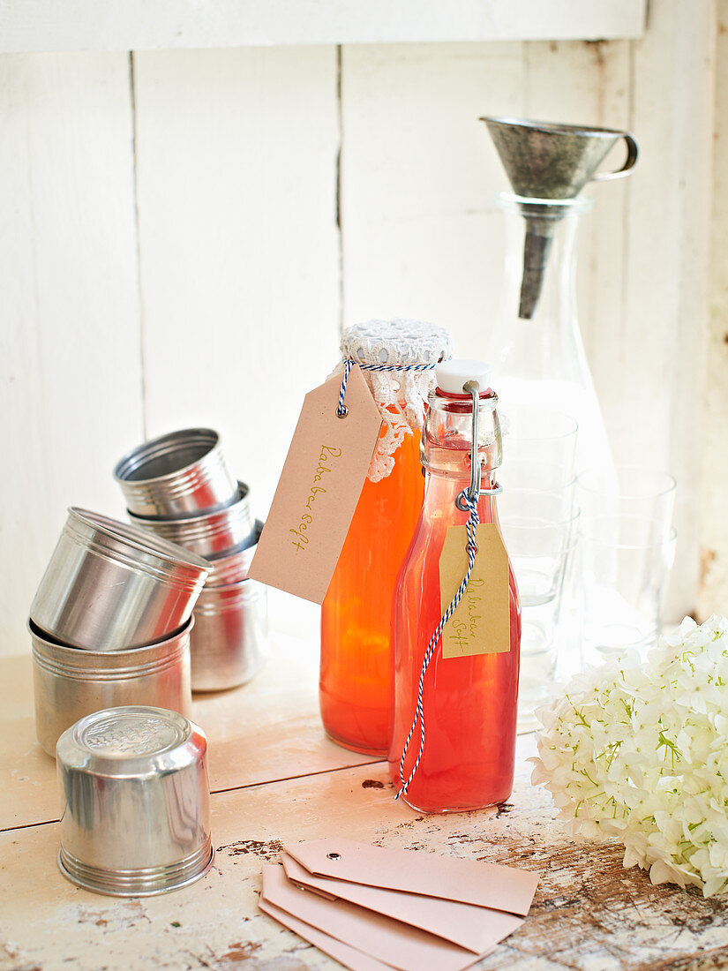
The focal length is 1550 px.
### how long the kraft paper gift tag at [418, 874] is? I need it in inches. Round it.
about 4 inches

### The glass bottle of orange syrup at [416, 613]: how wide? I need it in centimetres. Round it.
about 6 centimetres

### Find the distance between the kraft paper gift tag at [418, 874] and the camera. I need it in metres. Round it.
about 0.65 metres

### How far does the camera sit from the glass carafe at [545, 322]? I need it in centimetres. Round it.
about 85 centimetres

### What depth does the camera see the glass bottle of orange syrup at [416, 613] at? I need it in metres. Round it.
about 0.69 metres

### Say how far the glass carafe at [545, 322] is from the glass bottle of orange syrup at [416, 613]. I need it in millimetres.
about 234 millimetres

